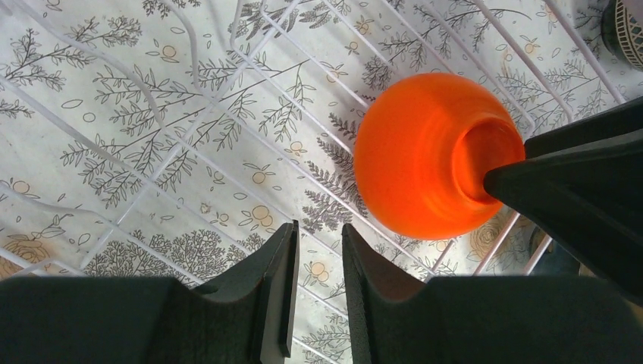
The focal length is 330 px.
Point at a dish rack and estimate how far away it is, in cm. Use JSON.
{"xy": [242, 51], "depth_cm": 21.4}
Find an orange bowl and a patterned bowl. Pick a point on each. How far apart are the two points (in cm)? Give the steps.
Orange bowl: pixel (438, 136), depth ≈ 17.1 cm
Patterned bowl: pixel (622, 29), depth ≈ 26.0 cm
Difference across the image ≈ 20.5 cm
Depth difference = 26.0 - 17.1 = 8.9 cm
Total distance = sqrt(difference across the image^2 + depth difference^2) = sqrt(20.5^2 + 8.9^2) = 22.3 cm
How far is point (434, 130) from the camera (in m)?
0.173
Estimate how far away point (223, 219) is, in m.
0.220
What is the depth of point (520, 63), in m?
0.273
